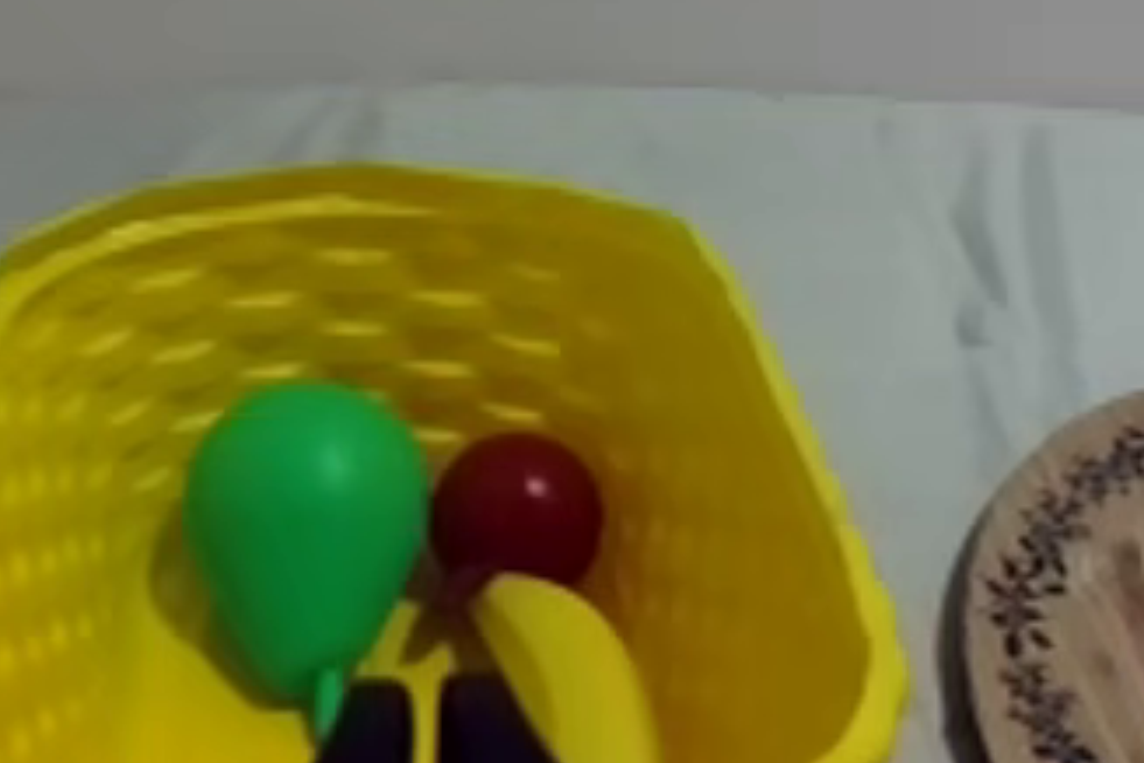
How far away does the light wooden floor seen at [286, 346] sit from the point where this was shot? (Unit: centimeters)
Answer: no light wooden floor visible
Is a small red fruit visible?
Answer: yes
Locate a pear with one point.
Answer: [306, 530]
